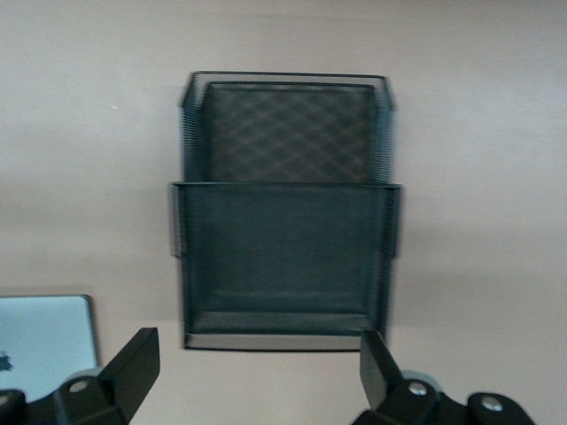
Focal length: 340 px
Let me know the depth of the spot at pixel [397, 350]. Tell me briefly. Answer: It's about 57.0 cm away.
From the camera, how far is the spot at pixel [493, 386]? Tell me briefly. Answer: The depth is 58.1 cm.
Let me check the distance from the spot at pixel [384, 29] to the spot at pixel [76, 71]. Tell me briefly. Answer: roughly 44.7 cm
which is nearer, the spot at pixel [76, 71] or the spot at pixel [549, 388]
Tell me briefly. Answer: The spot at pixel [76, 71] is in front.
How far is the spot at pixel [384, 29] from where the picture was taken? Tell me briefly. Answer: It's about 48.5 cm away.
How much is the distance from the spot at pixel [291, 164] to the spot at pixel [95, 183]? Tell me briefly. Answer: 30.2 cm
need distance the spot at pixel [493, 386] to the spot at pixel [397, 350]
Tell me briefly. Answer: Around 18.2 cm, point to point.
Determine whether the spot at pixel [291, 164] is positioned at a distance of less than 27 cm from the camera. Yes or no? Answer: no
